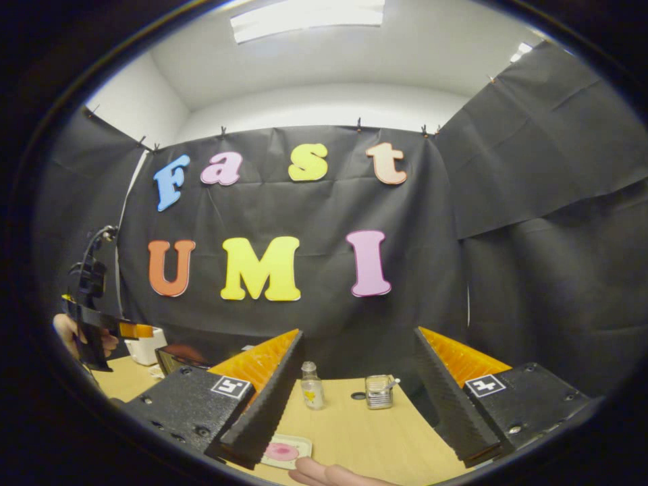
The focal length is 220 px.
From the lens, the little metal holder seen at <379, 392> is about 19 in away.
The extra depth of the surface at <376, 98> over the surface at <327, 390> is 33 in.
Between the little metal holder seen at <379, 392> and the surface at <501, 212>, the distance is 34 in.
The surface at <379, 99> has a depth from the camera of 57 in.
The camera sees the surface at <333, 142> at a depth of 44 in.
